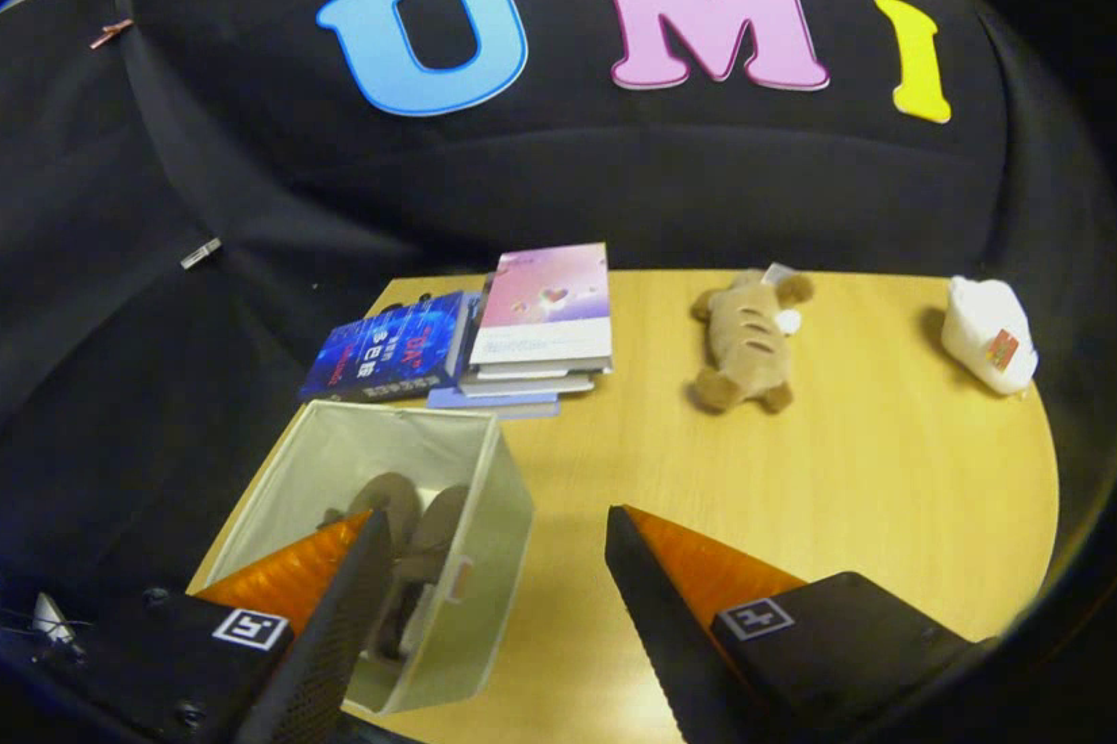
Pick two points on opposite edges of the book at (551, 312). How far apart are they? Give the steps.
Actual size ≈ 15.9 cm
Edges: (481, 320), (609, 306)
Apparent size = sqrt((609 - 481)^2 + (320 - 306)^2) = 129 px
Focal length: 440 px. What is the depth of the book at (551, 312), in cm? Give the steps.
Depth = focal length * actual size / apparent size = 440 * 15.9 / 129 = 54.2 cm
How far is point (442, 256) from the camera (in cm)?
86.4
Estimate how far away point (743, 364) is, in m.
0.435
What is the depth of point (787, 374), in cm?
42.4
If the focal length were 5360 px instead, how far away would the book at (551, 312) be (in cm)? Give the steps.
Depth = focal length * actual size / apparent size = 5360 * 15.9 / 129 = 660.7 cm
